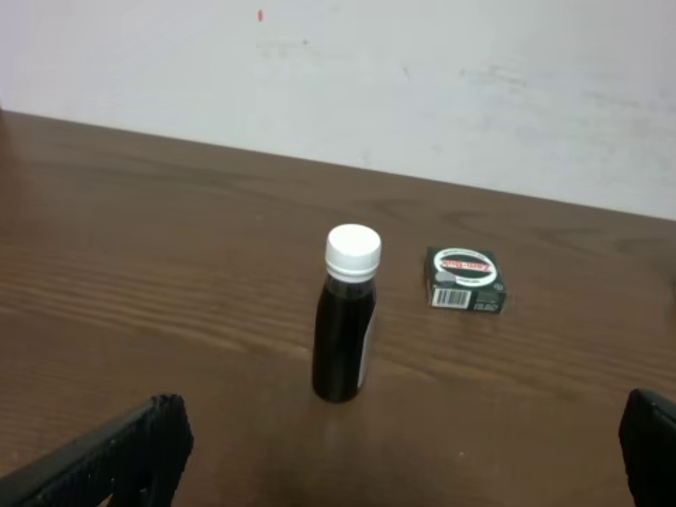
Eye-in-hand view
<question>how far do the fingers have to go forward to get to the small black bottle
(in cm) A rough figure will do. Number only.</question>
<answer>15</answer>
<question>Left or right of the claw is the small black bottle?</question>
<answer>left</answer>
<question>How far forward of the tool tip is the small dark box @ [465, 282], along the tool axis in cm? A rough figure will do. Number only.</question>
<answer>26</answer>
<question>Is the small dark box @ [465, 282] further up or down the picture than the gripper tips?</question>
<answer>up</answer>
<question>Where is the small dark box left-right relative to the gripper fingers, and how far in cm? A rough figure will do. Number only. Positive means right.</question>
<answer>6</answer>
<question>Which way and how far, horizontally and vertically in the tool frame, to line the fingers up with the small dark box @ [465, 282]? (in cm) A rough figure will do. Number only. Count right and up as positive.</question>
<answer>(6, -12)</answer>
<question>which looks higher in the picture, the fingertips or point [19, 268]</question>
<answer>point [19, 268]</answer>
